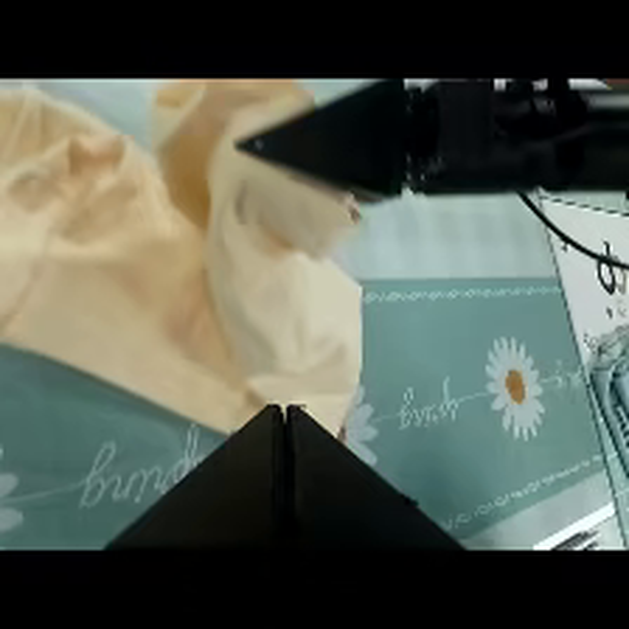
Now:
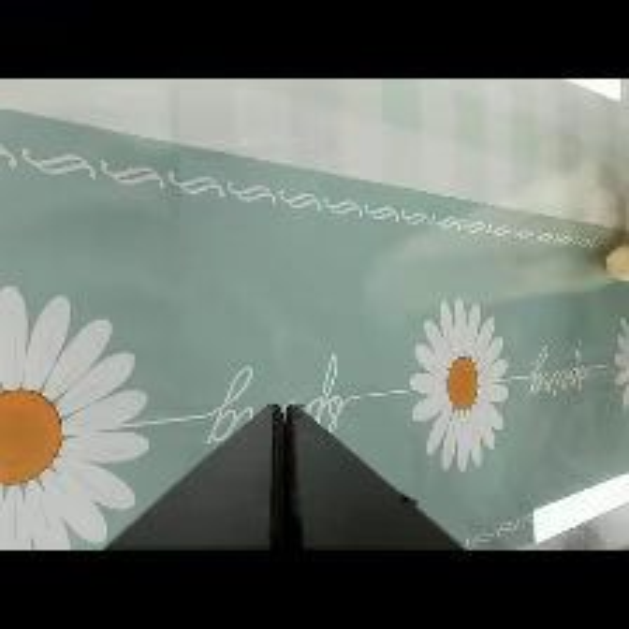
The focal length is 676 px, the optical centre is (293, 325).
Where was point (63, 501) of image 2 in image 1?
out of view
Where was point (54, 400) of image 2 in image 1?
out of view
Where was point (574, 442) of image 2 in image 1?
[452, 480]
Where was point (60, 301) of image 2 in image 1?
out of view
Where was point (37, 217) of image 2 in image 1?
out of view
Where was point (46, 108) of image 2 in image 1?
out of view
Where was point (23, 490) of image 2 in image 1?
out of view
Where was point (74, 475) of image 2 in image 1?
out of view
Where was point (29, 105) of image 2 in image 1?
out of view
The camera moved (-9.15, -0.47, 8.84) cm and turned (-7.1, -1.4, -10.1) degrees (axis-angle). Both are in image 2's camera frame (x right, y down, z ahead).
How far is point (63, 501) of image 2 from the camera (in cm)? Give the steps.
Match in image 1: out of view, so can't triangulate
Estimated depth: about 28.1 cm
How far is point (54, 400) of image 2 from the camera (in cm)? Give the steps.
Match in image 1: out of view, so can't triangulate
Estimated depth: about 28.0 cm
